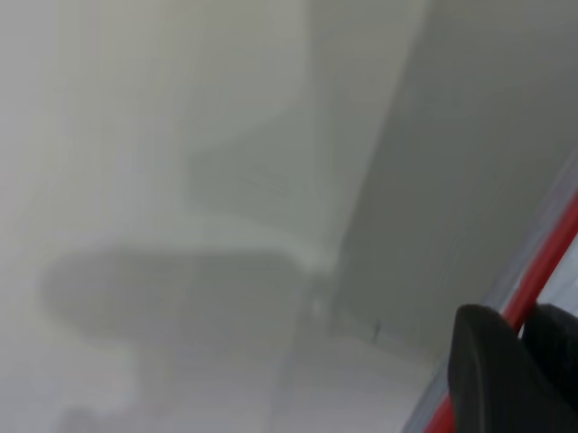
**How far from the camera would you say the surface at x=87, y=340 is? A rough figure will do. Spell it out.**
Twenty centimetres

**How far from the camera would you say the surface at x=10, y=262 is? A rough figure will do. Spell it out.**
Twenty centimetres

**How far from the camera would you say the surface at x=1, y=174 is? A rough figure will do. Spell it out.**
Twenty centimetres

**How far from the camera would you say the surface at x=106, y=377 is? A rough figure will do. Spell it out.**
Twenty centimetres

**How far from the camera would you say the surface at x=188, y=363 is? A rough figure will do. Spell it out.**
Twenty-one centimetres

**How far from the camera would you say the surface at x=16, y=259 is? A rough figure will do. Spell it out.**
Twenty centimetres

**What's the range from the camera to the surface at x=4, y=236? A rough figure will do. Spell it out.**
Twenty centimetres

